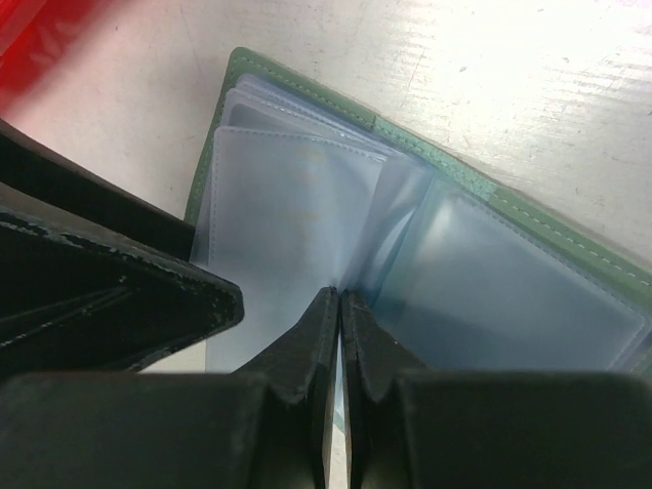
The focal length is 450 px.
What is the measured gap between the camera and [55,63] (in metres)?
0.22

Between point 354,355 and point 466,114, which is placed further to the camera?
point 466,114

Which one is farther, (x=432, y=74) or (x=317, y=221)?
(x=317, y=221)

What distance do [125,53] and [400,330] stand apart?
16.3 centimetres

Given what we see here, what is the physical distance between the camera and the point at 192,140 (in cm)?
18.2

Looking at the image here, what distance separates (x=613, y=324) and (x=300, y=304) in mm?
97

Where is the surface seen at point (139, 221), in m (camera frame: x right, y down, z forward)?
(-0.062, -0.008, 0.152)

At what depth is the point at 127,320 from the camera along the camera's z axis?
0.12 metres

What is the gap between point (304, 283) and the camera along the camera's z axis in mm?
156

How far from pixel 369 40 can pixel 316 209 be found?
0.05 metres

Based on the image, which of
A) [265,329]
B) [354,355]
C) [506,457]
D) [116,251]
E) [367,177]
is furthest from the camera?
[265,329]

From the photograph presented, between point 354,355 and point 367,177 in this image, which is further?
point 367,177

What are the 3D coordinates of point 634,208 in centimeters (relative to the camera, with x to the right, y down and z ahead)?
(7.6, -0.9, 10.5)

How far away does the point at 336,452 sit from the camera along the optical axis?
104mm

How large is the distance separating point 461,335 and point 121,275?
0.10 meters

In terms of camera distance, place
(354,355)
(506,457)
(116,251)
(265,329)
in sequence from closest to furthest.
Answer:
(506,457) < (354,355) < (116,251) < (265,329)

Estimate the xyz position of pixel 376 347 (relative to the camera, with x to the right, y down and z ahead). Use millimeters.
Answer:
(11, 21, 93)

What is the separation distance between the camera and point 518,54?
4.39 inches

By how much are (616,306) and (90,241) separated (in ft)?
0.43

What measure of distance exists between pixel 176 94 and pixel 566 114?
5.65 inches

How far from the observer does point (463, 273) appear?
0.425 feet

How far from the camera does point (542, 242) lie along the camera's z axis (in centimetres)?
11.7

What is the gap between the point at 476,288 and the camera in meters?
0.13
